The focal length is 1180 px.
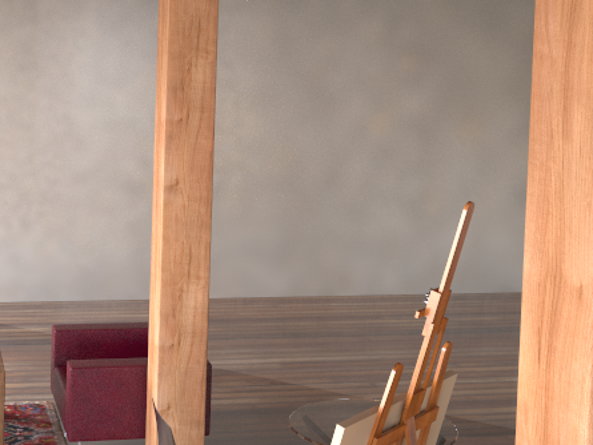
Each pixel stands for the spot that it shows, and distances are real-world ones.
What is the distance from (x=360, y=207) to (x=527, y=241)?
30.8 feet

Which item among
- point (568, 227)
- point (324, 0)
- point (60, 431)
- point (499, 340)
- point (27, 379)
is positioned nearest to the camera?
point (568, 227)

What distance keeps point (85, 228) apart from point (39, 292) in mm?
748

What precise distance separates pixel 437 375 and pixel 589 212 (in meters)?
1.25

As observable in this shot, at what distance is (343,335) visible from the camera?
10.6 metres

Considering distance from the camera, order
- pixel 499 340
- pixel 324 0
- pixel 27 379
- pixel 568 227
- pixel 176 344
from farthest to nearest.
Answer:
pixel 324 0 > pixel 499 340 > pixel 27 379 > pixel 176 344 > pixel 568 227

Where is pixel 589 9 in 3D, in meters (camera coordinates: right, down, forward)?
(0.60, -0.43, 2.43)

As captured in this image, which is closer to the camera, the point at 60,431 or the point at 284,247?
the point at 60,431

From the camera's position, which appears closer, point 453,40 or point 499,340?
point 499,340

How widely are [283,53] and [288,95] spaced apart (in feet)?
1.36

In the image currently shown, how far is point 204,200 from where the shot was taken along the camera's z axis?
6732mm

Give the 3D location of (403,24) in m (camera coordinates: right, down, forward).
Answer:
(1.08, -2.00, 11.91)

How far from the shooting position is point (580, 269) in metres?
2.50

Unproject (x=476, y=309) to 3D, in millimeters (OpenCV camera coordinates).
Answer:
(1738, 833, 11844)

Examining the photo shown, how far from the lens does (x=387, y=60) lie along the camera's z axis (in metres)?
11.9

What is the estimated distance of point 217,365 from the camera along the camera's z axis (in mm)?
9406

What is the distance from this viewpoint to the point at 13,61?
1080 centimetres

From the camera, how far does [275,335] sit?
34.3ft

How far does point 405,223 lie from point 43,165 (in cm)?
375

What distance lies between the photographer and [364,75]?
11873 mm

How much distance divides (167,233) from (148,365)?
87 centimetres

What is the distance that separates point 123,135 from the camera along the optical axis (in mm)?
11230

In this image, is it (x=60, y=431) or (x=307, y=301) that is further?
(x=307, y=301)
